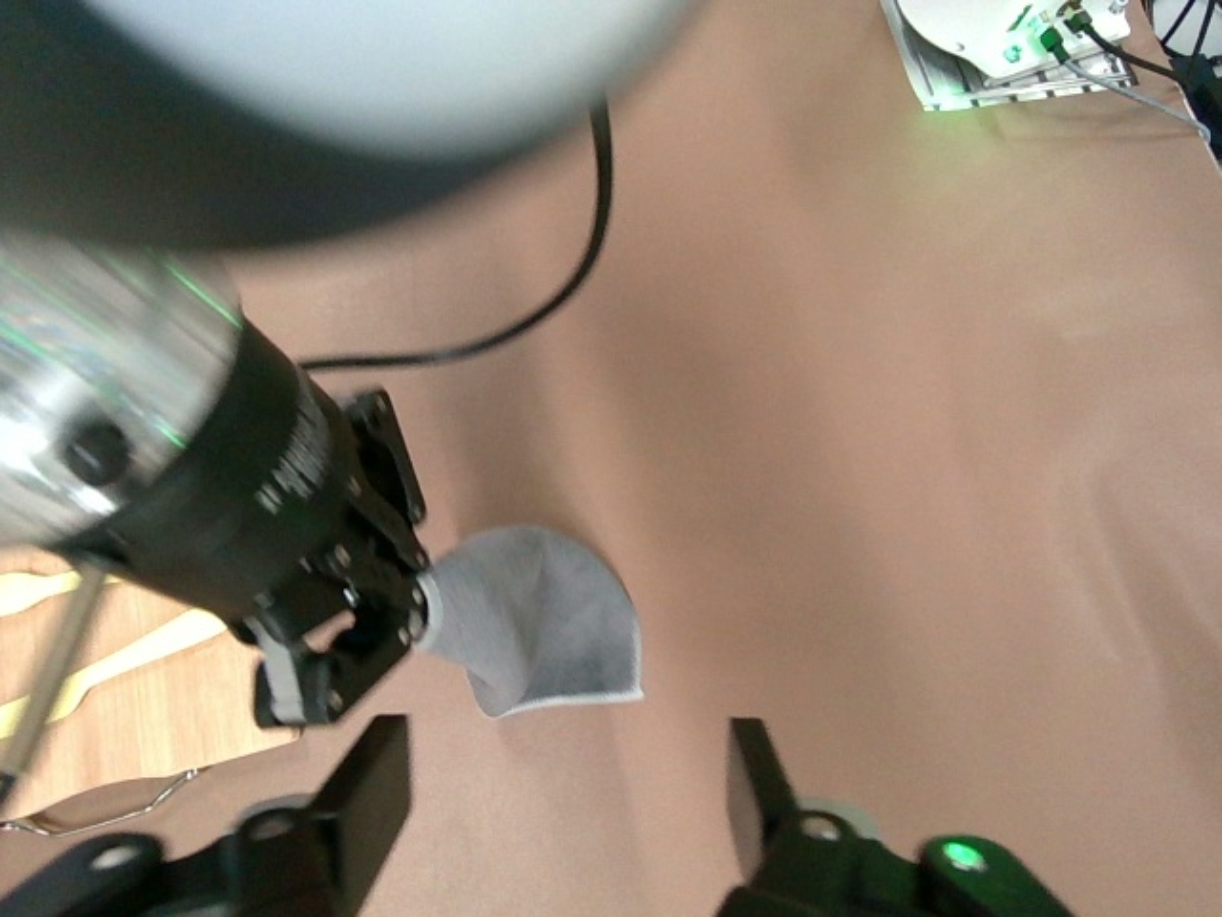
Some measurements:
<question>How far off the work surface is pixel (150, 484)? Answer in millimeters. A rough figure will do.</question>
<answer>347</answer>
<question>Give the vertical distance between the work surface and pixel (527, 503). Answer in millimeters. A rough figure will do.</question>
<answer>0</answer>
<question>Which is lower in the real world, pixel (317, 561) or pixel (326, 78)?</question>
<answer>pixel (317, 561)</answer>
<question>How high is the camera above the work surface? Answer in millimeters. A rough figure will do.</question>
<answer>534</answer>
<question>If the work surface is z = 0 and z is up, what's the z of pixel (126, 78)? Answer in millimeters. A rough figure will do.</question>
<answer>462</answer>
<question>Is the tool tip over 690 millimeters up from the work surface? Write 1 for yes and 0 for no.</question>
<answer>0</answer>
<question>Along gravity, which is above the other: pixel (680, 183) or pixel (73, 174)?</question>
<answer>pixel (73, 174)</answer>
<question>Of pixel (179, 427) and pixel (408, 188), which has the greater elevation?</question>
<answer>pixel (408, 188)</answer>
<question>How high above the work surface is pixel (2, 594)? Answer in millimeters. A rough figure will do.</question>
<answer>20</answer>
